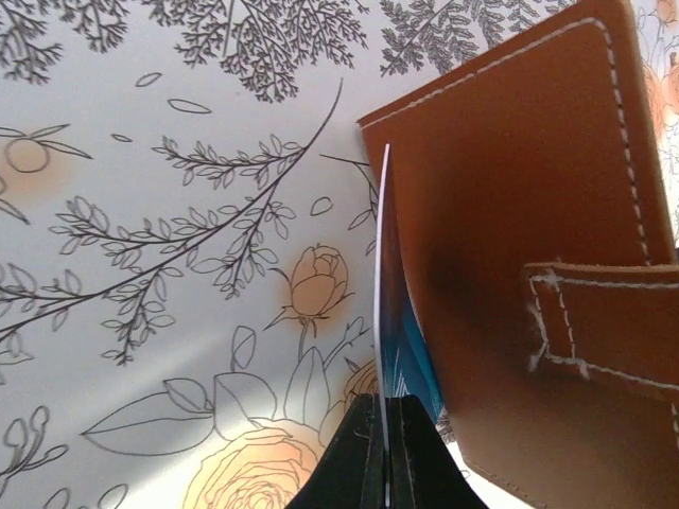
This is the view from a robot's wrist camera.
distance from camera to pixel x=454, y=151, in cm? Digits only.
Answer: 9.3
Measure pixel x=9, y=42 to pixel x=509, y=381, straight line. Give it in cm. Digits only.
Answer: 12.5
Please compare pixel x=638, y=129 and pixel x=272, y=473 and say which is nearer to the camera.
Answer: pixel x=638, y=129
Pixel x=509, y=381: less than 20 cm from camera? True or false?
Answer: true
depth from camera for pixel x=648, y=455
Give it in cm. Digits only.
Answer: 7.7
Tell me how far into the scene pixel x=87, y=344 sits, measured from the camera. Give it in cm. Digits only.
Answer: 9.8
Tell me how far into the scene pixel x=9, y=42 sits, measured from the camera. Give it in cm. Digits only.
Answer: 9.3
